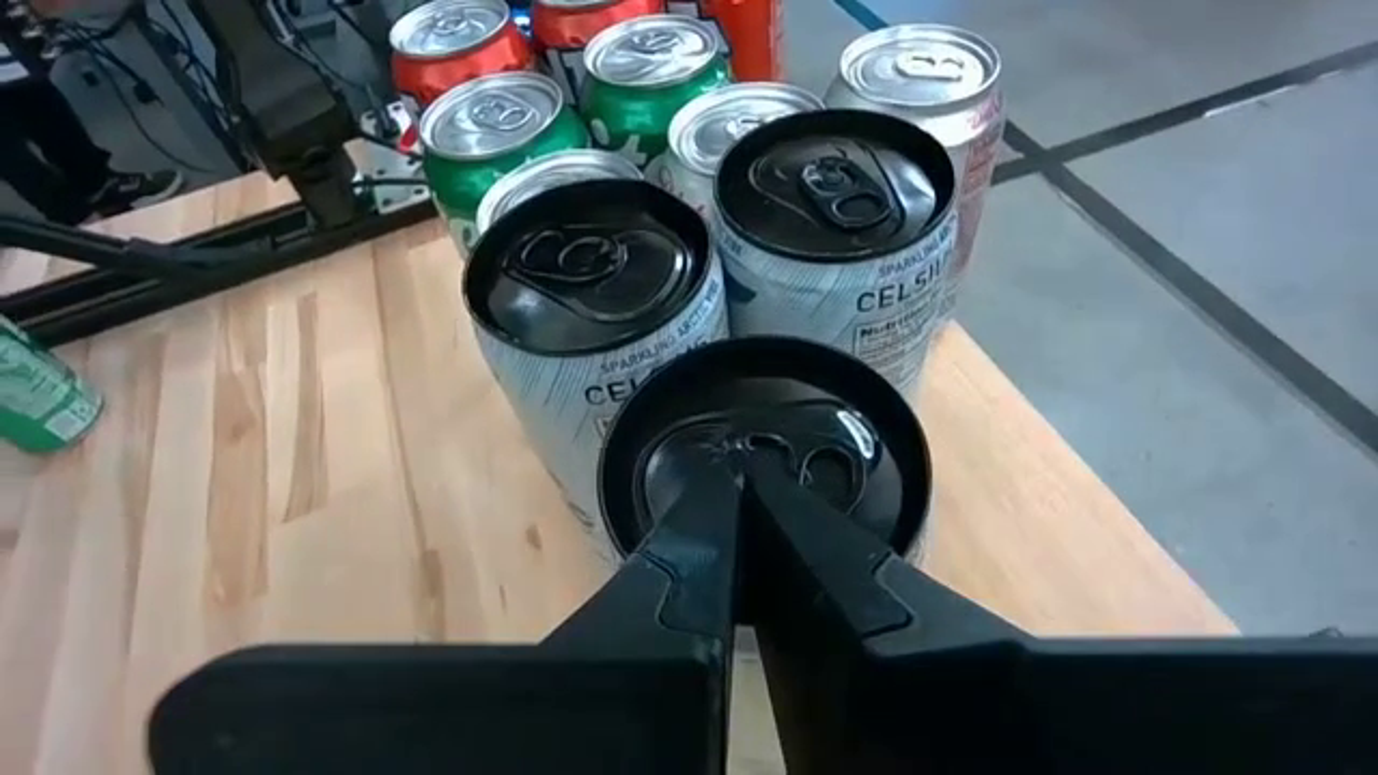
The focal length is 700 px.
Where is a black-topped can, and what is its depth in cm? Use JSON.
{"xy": [595, 272], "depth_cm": 14.7}
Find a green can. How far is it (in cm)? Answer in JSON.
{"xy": [500, 121], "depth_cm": 25.3}
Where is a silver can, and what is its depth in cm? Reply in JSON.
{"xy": [743, 106], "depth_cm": 24.3}
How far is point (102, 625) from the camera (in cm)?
44.5
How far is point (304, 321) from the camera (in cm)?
59.9
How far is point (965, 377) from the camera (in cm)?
41.2
